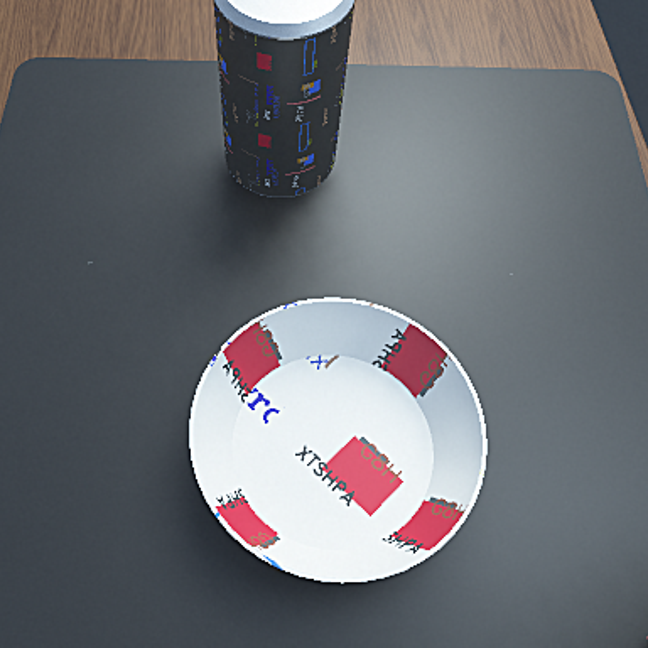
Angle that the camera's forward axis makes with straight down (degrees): 28 deg
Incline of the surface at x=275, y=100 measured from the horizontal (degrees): 90 deg
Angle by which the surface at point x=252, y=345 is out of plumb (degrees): 28 deg
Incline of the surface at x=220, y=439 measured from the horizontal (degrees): 58 deg
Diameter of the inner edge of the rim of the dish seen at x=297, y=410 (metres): 0.13 m
